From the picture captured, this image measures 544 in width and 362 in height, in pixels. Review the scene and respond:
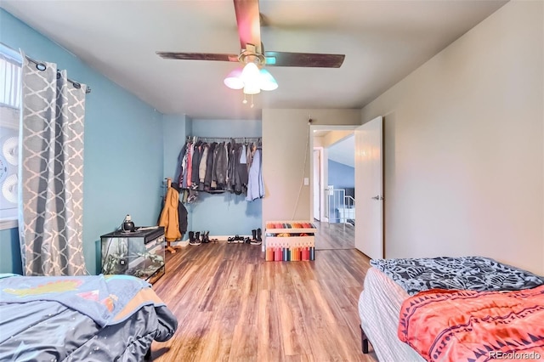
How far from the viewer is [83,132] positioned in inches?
78.2

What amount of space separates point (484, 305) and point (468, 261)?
0.70 meters

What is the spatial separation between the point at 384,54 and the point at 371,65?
0.19 meters

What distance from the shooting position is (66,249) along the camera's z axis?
1791 mm

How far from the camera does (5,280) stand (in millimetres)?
1251

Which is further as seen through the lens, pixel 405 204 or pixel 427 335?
pixel 405 204

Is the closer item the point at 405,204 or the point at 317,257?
the point at 405,204

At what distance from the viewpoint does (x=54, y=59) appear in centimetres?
187

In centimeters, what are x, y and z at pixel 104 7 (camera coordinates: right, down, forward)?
(-108, -112, 147)

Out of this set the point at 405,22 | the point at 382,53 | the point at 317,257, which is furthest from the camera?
the point at 317,257

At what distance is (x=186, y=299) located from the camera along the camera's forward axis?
211cm

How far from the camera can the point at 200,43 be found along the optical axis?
1.87 metres

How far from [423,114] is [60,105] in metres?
3.20

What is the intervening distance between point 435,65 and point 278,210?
2663 mm

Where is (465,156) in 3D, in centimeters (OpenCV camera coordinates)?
(151, -19, 177)

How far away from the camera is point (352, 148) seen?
19.6 feet

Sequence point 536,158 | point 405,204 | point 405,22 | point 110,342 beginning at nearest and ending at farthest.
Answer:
point 110,342, point 536,158, point 405,22, point 405,204

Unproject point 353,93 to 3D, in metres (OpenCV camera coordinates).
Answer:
(1.07, -1.15, 3.00)

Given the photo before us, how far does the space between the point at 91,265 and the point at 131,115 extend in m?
1.86

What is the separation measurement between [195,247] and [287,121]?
2.59 meters

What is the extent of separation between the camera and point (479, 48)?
1627 mm

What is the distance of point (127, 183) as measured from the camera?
289cm

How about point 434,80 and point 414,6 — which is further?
point 434,80
